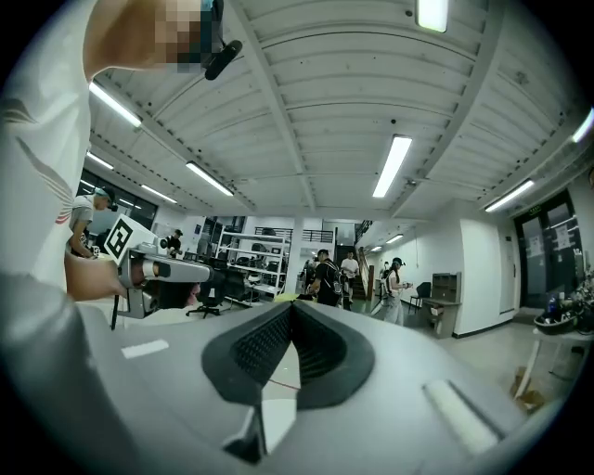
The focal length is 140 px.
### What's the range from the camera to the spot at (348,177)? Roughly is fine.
2.5 m

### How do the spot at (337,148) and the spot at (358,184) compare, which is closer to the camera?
the spot at (337,148)

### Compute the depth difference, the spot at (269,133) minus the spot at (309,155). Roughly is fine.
-0.4 m

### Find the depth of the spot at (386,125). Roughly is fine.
1.3 m

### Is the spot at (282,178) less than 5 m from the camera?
yes

